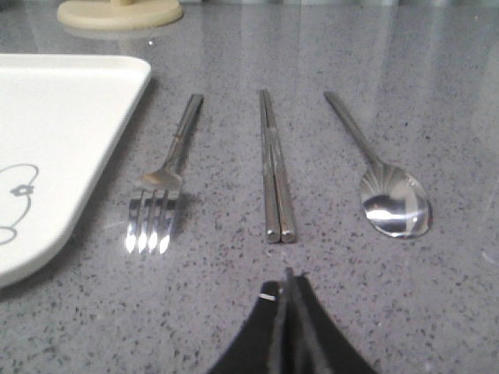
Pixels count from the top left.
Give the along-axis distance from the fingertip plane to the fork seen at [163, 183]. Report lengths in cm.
11.2 cm ahead.

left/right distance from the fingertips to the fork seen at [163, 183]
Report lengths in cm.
I'd say 6.3 cm left.

